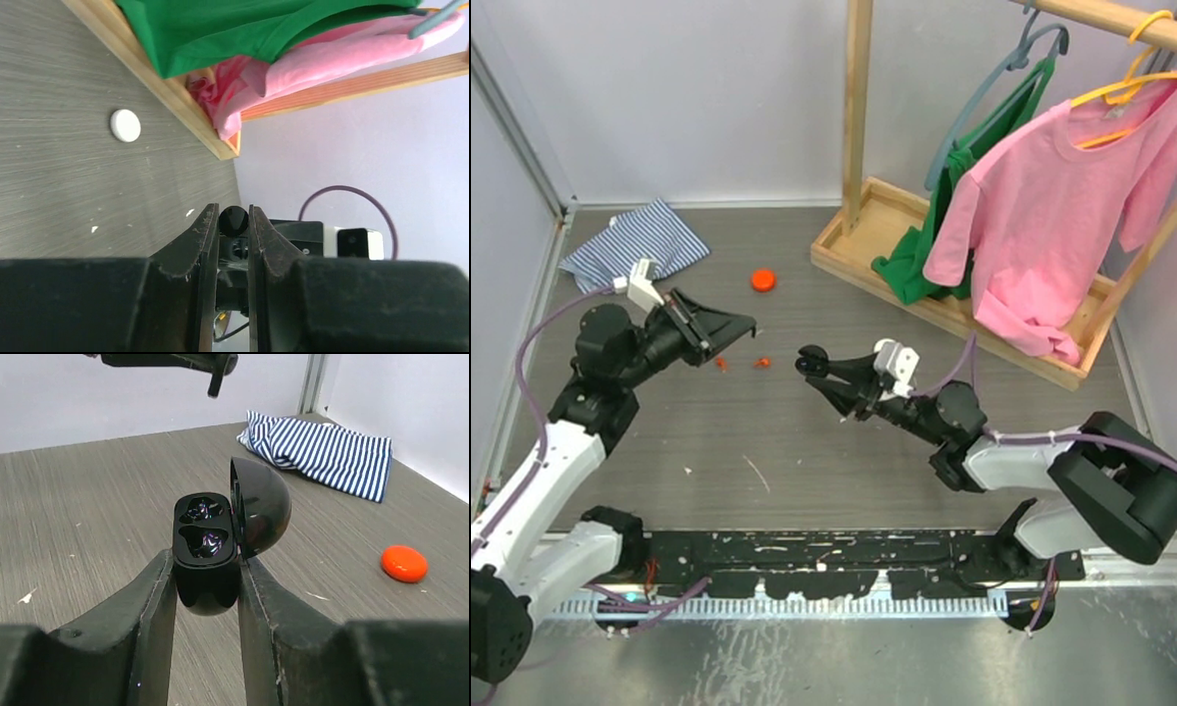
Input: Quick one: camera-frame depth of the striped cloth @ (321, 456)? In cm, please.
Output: 64
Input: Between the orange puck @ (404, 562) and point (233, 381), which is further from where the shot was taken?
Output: point (233, 381)
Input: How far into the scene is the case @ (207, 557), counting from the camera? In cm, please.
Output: 12
